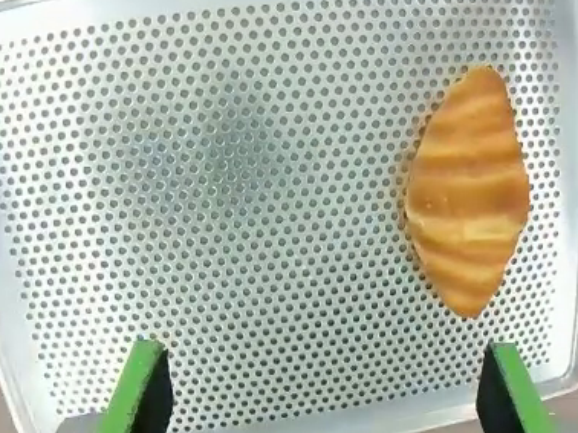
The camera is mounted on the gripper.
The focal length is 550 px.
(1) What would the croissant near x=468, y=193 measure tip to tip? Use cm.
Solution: 14.4 cm
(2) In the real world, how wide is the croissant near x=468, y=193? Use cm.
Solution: 7.1 cm
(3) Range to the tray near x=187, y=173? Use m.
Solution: 0.302 m
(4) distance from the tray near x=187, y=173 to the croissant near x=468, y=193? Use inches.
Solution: 6.1 in
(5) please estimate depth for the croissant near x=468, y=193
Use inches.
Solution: 11.3 in
